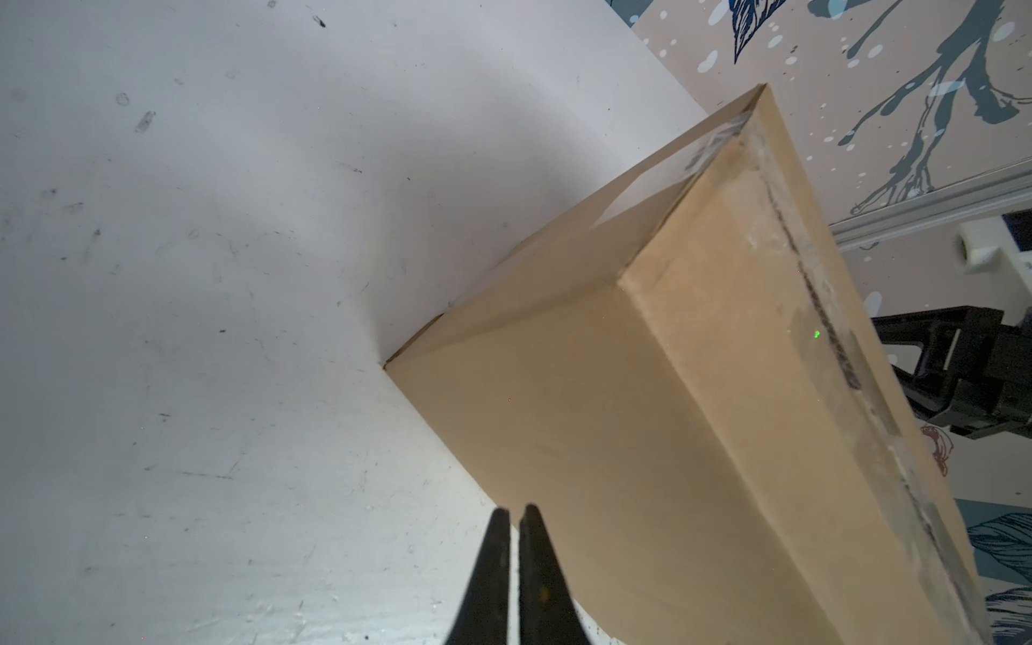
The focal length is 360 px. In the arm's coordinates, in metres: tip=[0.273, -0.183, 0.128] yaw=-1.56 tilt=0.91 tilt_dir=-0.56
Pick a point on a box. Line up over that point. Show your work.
Box: pixel (653, 384)
Going straight down, the gripper lands at: (379, 472)
Gap right in the picture ≈ 0.012 m
Gap up in the picture ≈ 0.032 m
Picture right, in the arm's axes = (cos(yaw), sin(yaw)) = (cos(-1.56), sin(-1.56)) = (0.011, -1.000)
Picture up, in the arm's axes = (-sin(yaw), cos(yaw)) = (1.000, 0.011)
Move = gap right × picture right + gap up × picture up = 0.012 × (0.011, -1.000) + 0.032 × (1.000, 0.011) = (0.032, -0.012) m
New position = tip + move = (0.273, -0.183) + (0.032, -0.012) = (0.305, -0.195) m
Length of the move = √(0.032² + (-0.012)²) = 0.034 m
Lined up before the move (within 0.02 m)? 0.034 ≥ 0.02, so no
